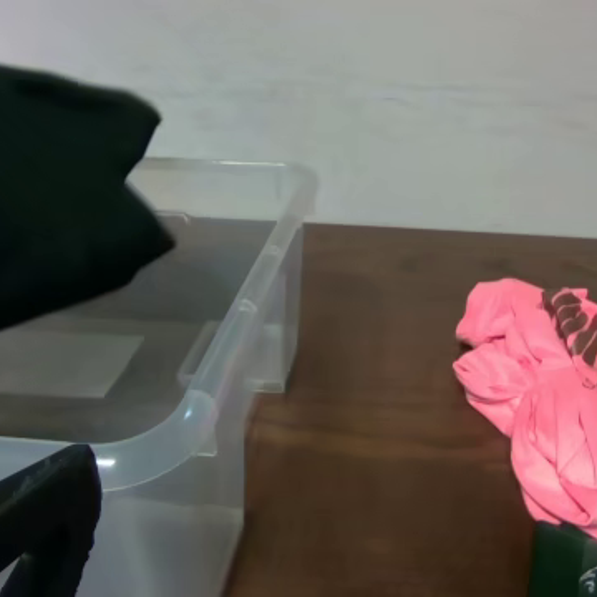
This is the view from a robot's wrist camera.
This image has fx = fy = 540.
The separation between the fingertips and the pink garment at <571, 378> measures 261 mm.
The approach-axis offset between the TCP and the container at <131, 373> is 240 mm.
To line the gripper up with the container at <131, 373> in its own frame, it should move 162 mm left and 130 mm down.
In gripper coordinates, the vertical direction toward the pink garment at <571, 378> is down.
